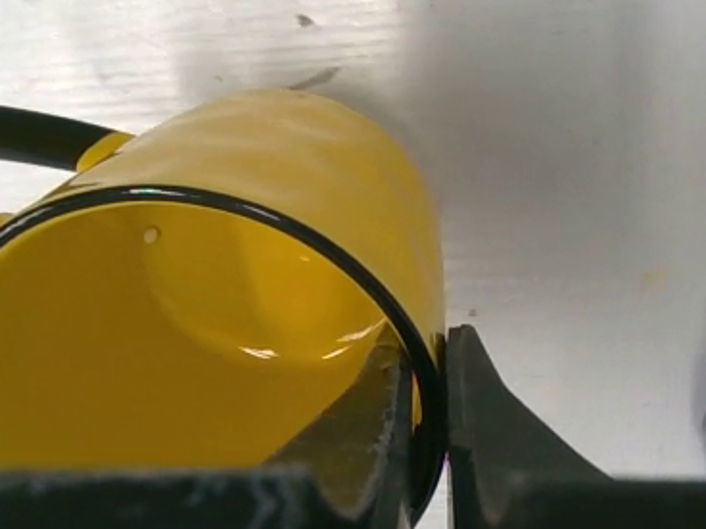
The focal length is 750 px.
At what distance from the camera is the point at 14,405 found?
0.150 metres

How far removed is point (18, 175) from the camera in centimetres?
23.8

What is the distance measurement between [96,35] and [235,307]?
0.092 m

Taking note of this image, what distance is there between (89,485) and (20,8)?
218 mm

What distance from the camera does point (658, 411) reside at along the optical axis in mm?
239

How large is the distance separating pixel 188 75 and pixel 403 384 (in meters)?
0.143

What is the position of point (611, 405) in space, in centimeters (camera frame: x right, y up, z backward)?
(8.5, -4.7, -24.0)

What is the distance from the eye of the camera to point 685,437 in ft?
0.789

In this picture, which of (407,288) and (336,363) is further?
(336,363)

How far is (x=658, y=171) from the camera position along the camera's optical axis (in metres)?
0.213

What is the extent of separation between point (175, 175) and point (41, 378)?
6.2 cm

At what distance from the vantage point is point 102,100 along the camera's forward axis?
0.744ft

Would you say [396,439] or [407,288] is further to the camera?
[407,288]

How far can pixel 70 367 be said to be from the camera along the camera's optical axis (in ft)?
0.533

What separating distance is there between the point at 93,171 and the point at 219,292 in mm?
67

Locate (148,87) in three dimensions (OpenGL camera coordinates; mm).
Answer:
(-59, 52, -224)

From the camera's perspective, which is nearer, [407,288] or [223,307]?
[407,288]

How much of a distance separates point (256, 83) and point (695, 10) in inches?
4.98

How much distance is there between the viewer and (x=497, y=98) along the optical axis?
0.212 metres

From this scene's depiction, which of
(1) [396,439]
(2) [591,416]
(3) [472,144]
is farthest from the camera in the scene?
(2) [591,416]

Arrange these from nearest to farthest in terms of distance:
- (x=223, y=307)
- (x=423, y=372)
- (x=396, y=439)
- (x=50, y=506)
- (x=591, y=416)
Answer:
(x=50, y=506)
(x=396, y=439)
(x=423, y=372)
(x=223, y=307)
(x=591, y=416)

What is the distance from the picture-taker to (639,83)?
0.674ft

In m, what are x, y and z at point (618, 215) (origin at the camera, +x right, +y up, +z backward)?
(0.081, 0.015, -0.219)
